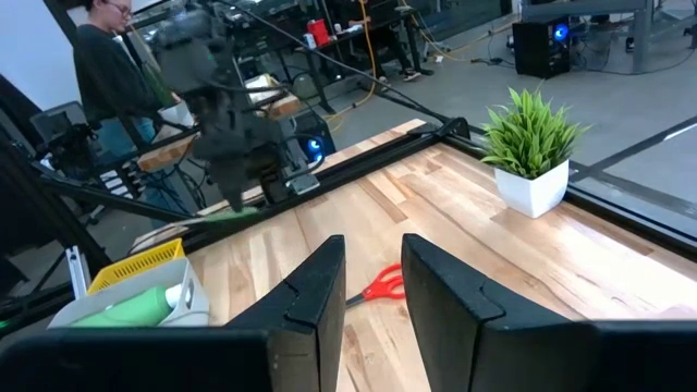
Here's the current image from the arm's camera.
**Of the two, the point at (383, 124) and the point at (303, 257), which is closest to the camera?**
Looks like the point at (303, 257).

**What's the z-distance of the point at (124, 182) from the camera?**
1.7 metres.

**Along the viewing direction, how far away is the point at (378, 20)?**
The point at (378, 20) sits about 4.6 metres away.

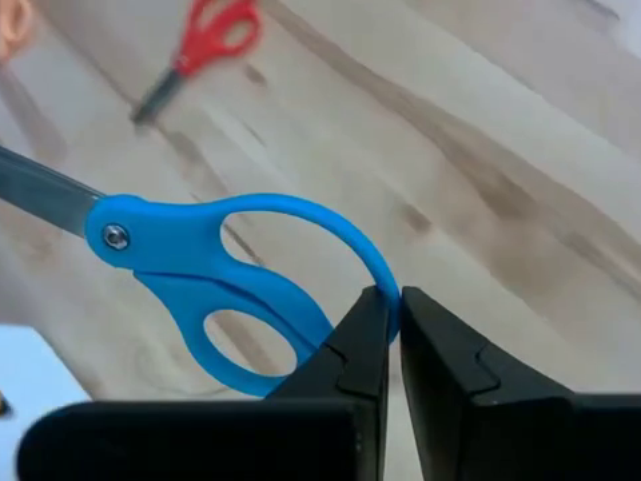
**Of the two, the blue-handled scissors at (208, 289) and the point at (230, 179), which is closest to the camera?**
Looks like the blue-handled scissors at (208, 289).

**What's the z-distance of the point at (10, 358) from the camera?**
0.3 metres.

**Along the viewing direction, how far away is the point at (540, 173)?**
The point at (540, 173) sits about 0.2 metres away.

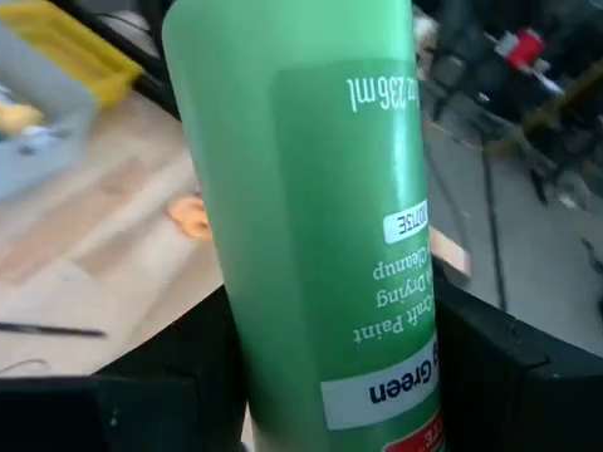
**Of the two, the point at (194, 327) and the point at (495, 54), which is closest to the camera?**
Looks like the point at (194, 327).

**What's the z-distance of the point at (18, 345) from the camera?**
0.3 metres.

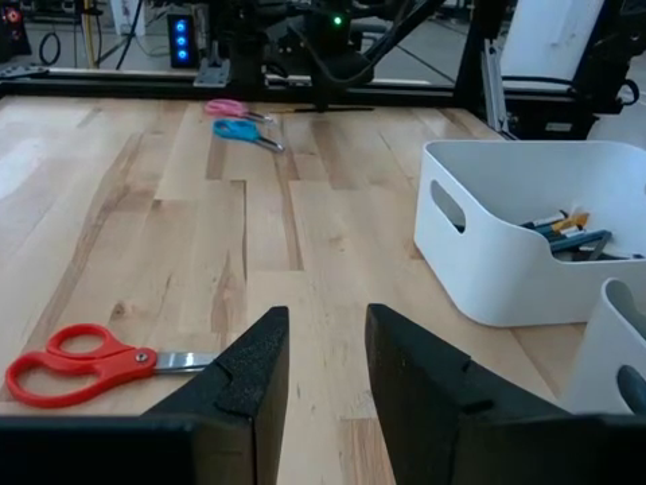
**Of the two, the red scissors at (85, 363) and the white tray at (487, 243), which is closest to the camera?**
Looks like the red scissors.

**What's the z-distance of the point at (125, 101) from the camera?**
0.6 metres.

